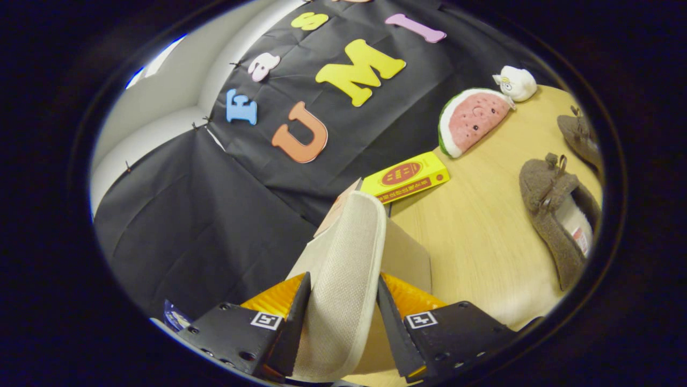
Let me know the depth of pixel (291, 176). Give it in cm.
95.2
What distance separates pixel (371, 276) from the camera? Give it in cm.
12.1
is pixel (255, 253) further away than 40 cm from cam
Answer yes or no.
yes
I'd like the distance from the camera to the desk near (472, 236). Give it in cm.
23.0
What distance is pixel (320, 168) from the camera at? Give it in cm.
89.8
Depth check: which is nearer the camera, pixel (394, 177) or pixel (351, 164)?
pixel (394, 177)
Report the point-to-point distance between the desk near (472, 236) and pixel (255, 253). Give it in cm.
95.3
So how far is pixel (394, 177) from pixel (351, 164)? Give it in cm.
38.7
